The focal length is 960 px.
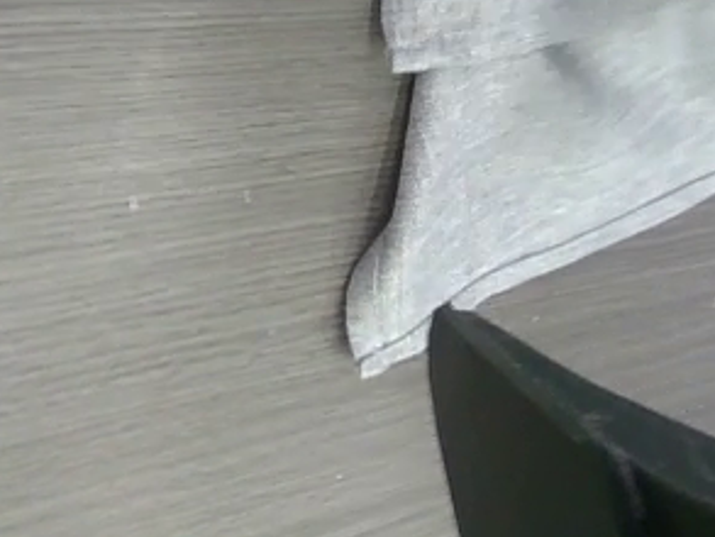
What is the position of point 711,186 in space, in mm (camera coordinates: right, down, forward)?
(136, -33, 393)

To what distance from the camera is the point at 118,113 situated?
0.234m

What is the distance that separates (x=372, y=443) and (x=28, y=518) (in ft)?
0.410

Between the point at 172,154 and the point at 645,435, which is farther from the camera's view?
the point at 172,154

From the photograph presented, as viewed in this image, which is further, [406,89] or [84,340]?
[406,89]

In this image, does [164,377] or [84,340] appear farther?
[164,377]

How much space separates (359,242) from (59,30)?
0.397ft

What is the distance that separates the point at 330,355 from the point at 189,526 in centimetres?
7.3

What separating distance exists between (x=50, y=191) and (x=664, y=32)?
21.7 centimetres

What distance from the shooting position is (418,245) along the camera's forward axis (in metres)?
0.315

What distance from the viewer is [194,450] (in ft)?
0.990

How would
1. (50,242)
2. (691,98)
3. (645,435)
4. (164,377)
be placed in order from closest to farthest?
(645,435)
(50,242)
(164,377)
(691,98)

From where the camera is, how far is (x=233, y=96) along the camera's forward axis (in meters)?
0.251

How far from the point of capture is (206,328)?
0.282 metres

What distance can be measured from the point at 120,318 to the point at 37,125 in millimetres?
64

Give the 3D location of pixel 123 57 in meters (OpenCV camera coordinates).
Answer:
(-0.057, -0.052, 0.227)

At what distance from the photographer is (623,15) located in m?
0.322

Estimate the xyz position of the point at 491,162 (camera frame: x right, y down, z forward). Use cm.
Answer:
(4.2, -3.5, 31.7)

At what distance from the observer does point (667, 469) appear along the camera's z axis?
8.7 centimetres

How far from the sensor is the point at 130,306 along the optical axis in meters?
0.263

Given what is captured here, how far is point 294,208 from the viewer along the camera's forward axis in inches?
11.03

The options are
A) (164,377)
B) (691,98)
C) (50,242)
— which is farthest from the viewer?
(691,98)

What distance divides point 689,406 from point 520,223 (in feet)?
0.574
